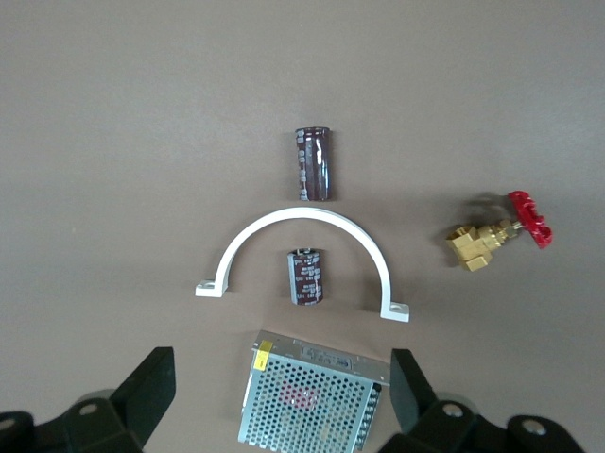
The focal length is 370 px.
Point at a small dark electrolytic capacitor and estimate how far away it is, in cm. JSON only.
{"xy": [312, 139], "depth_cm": 30.5}
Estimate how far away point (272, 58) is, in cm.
32.1
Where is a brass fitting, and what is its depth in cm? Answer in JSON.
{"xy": [474, 244], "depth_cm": 31.3}
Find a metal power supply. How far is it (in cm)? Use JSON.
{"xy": [312, 396], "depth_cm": 33.9}
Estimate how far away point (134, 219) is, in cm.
35.8
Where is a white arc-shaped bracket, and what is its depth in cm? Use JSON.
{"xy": [211, 288], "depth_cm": 34.2}
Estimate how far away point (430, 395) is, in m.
0.116
